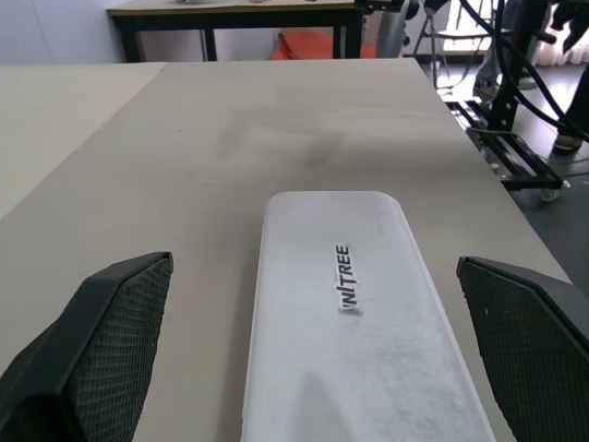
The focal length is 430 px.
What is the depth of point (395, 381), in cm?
15.2
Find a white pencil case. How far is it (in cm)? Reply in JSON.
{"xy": [359, 355], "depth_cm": 16.3}
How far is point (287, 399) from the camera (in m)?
0.148
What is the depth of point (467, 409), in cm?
14.1
